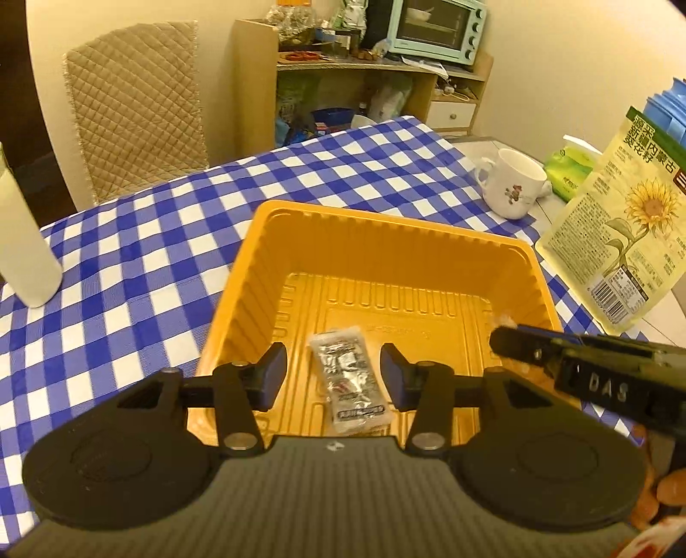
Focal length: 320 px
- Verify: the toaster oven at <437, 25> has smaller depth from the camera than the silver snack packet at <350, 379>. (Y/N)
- N
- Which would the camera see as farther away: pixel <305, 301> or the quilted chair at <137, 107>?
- Farther: the quilted chair at <137, 107>
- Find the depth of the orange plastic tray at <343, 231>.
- Somewhere near 29.0 cm.
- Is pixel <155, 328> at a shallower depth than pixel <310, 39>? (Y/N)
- Y
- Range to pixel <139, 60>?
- Approximately 65.5 cm.
